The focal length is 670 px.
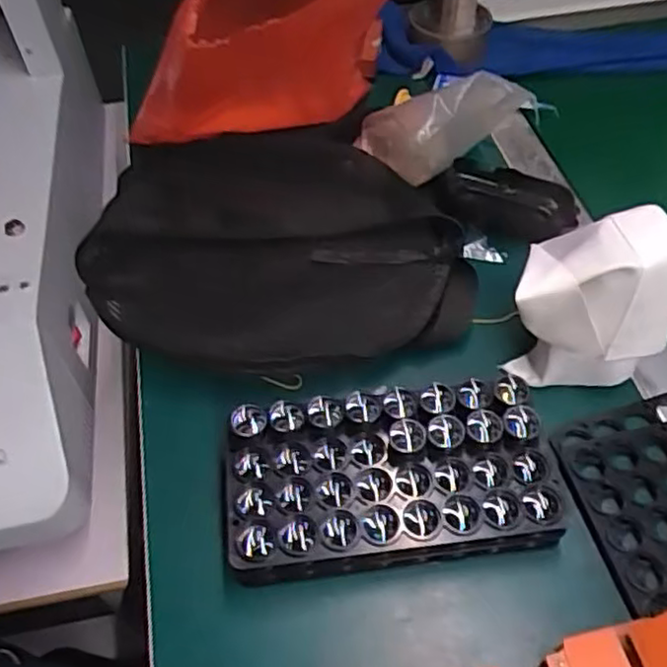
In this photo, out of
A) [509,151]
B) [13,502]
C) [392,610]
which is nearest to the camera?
[392,610]

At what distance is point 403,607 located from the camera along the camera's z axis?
393 mm

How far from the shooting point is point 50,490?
56.5cm

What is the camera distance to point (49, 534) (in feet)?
1.958

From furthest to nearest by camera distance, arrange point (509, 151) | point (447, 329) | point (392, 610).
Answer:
point (509, 151), point (447, 329), point (392, 610)

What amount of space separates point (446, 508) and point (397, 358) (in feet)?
0.401

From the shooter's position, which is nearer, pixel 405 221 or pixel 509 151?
pixel 405 221

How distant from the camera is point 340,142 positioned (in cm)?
56.1

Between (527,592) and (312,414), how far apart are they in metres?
0.164

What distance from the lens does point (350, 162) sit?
21.86 inches

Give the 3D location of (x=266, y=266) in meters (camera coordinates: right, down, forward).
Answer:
(-0.052, -0.052, 0.523)

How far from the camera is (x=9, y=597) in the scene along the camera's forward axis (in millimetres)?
616

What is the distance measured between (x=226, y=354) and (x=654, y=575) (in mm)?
298

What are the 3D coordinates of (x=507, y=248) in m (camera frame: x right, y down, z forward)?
(0.143, -0.070, 0.550)

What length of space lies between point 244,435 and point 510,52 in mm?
510

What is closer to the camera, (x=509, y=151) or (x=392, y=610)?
(x=392, y=610)

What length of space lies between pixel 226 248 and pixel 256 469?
20.2 centimetres

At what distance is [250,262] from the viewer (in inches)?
20.69

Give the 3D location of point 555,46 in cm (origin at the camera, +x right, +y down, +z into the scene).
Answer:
(23.7, -30.7, 72.0)

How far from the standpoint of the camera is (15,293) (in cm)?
56.8

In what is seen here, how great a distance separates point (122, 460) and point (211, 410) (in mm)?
286

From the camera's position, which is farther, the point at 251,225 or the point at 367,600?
the point at 251,225

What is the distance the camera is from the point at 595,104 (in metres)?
0.751
